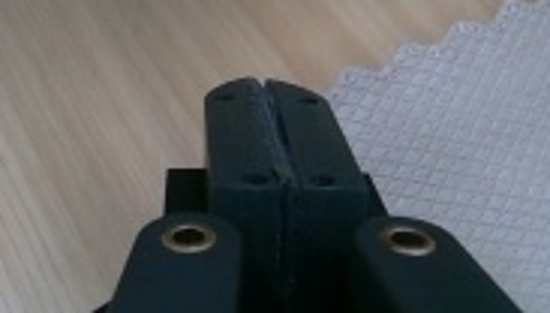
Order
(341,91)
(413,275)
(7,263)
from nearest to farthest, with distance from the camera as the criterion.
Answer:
(413,275)
(7,263)
(341,91)

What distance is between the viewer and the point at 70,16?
0.516 ft

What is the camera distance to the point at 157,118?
5.84 inches

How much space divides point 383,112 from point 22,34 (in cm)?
8.9

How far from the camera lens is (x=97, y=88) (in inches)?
5.89

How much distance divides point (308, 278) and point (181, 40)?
0.302 feet

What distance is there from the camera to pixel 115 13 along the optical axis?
0.525 ft

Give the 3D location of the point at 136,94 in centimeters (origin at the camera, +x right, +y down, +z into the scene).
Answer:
(-3.3, -1.4, 15.0)

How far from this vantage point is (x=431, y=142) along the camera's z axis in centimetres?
15.8

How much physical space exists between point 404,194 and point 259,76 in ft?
0.142

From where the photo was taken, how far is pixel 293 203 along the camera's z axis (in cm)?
8.1

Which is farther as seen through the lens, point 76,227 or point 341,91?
point 341,91

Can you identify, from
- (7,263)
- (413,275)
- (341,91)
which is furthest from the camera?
(341,91)

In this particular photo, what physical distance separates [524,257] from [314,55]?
6.6cm

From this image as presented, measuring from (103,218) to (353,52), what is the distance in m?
0.075

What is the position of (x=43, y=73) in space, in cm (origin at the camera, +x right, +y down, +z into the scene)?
(-5.5, -1.9, 14.9)

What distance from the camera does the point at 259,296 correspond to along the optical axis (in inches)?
3.28

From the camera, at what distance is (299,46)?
0.165 meters

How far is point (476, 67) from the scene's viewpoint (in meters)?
0.171

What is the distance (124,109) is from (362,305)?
0.090 metres

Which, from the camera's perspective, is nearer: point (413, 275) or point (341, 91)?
point (413, 275)

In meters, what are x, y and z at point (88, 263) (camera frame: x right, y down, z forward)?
(-0.038, 0.022, 0.131)

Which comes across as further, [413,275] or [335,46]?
[335,46]
